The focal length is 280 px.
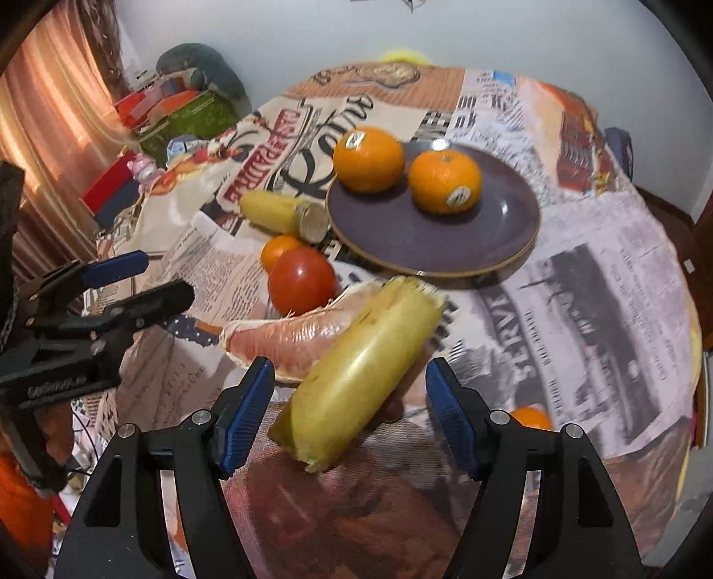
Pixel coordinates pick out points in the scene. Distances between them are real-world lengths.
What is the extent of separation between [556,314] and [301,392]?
181 mm

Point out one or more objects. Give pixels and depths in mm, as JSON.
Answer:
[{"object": "red tomato", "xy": [302, 280], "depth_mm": 169}, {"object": "pink pomelo slice", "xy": [284, 340], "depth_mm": 151}, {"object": "dark purple plate", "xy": [401, 239], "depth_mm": 216}, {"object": "yellow corn cob", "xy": [277, 212], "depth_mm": 216}]

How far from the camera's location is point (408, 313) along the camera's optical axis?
0.128 metres

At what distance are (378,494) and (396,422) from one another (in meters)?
0.043

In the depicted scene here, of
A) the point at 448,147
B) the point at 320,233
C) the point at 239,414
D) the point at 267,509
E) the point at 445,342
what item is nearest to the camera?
the point at 239,414

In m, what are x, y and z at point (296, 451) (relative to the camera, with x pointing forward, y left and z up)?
(0.109, 0.024, -0.071)

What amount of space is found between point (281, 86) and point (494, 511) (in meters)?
1.646

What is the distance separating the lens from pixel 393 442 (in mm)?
136

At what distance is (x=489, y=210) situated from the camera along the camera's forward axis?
21.5cm

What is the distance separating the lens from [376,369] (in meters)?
0.121

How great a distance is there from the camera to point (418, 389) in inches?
5.92

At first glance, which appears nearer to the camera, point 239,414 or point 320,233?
point 239,414

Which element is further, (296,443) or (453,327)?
(453,327)

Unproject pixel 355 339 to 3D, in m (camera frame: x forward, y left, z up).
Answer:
(0.126, -0.003, -0.020)

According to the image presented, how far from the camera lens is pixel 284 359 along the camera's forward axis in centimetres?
15.0

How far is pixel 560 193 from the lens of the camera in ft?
0.714

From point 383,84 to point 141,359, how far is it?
0.555 m

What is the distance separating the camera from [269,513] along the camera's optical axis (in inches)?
4.26
